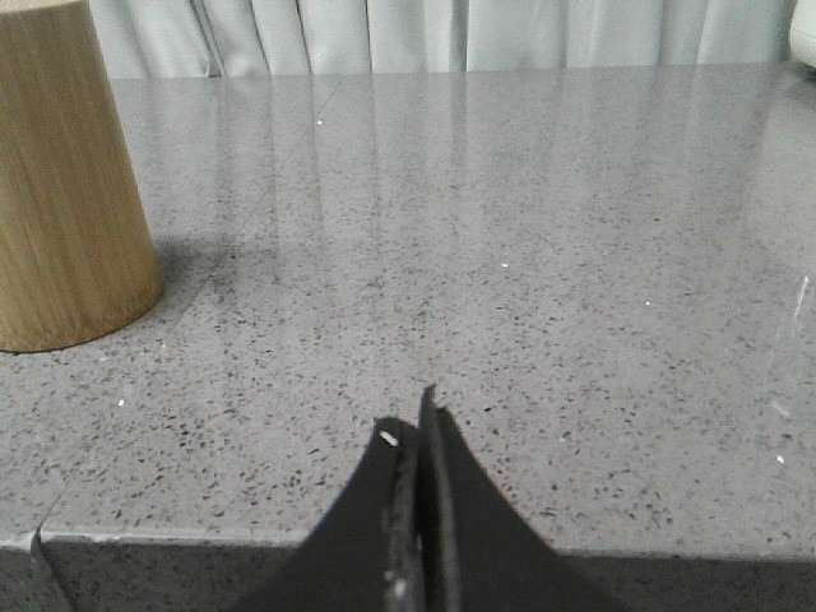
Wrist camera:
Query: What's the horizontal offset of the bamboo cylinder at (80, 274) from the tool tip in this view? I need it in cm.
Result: Left by 13.5 centimetres
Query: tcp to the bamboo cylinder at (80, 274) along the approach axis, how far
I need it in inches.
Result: 5.6 inches
